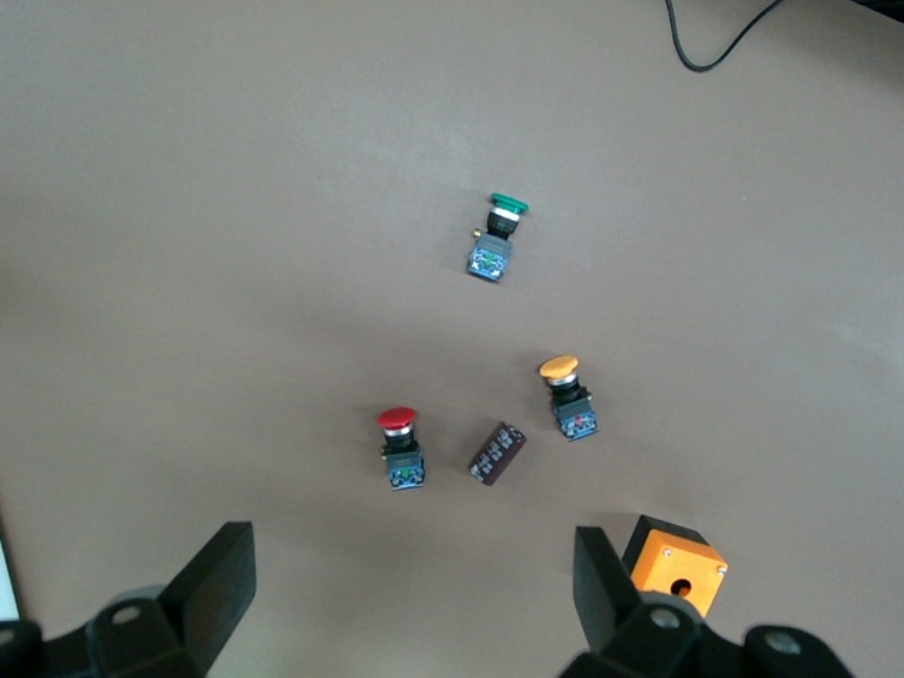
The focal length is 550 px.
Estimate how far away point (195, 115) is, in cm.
51.4
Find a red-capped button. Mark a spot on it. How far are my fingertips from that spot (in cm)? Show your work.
Where the fingertips would meet: pixel (419, 540), depth ≈ 16.4 cm
Red-capped button: pixel (397, 417), depth ≈ 54.5 cm
Ahead = object depth − fingertip depth = 54.5 − 16.4 = 38.1 cm
Right of the fingertips ≈ -4.7 cm
Down from the fingertips ≈ 1.6 cm
Distance = √(ahead² + right² + down²) = √(38.1² + (-4.7)² + 1.6²) = 38.4 cm
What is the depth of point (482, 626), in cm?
60.8
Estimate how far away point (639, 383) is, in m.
0.56
